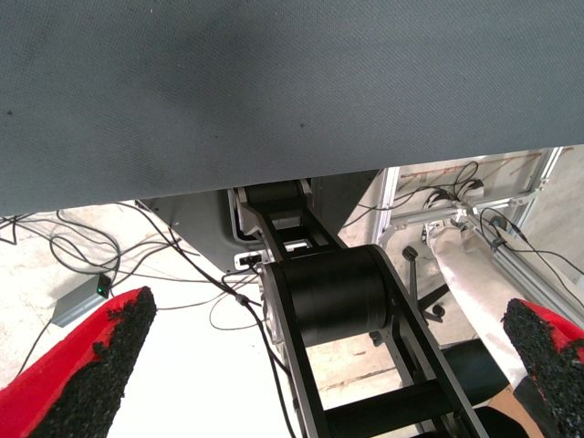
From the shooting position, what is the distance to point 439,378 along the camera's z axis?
1.217ft

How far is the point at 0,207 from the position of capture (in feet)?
0.452

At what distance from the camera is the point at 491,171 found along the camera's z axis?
1.418 m

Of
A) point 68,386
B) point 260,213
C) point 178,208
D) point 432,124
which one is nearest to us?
point 68,386

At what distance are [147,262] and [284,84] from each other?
1273 millimetres

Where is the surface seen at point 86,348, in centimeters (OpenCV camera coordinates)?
(-4.2, 2.5, 6.9)

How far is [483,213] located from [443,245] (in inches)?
7.62

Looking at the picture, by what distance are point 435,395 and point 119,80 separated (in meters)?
0.385

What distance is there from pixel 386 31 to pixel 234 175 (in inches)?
3.33

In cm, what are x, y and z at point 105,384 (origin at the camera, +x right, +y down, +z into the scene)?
(-3.9, 3.3, 7.2)

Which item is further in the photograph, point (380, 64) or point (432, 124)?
point (432, 124)

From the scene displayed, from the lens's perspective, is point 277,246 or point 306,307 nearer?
point 306,307

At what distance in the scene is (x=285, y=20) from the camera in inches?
4.93

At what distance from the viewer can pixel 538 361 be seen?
0.080 meters

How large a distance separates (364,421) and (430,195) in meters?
1.199

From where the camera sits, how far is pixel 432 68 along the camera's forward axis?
151 mm

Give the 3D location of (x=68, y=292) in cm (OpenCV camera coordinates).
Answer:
(-82.5, 25.2, 126.4)

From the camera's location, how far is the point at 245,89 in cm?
13.6

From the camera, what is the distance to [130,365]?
8.4cm

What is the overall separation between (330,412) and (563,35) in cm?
34.4

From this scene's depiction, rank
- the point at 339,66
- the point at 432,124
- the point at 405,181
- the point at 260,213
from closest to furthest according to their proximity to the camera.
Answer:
the point at 339,66 → the point at 432,124 → the point at 260,213 → the point at 405,181

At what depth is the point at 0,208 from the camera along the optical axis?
13.8 centimetres

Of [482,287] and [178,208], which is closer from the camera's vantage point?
[178,208]
